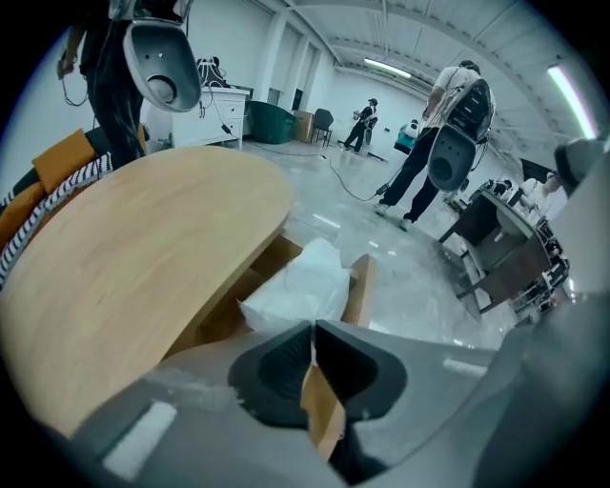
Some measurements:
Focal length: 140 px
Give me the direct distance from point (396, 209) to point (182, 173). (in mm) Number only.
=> 1779
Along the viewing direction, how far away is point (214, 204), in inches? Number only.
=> 6.0
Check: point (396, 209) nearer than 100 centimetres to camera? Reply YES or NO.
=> NO.
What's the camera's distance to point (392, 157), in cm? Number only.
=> 149.7
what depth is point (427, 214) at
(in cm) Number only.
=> 165.8
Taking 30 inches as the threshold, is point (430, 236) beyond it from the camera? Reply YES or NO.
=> YES.
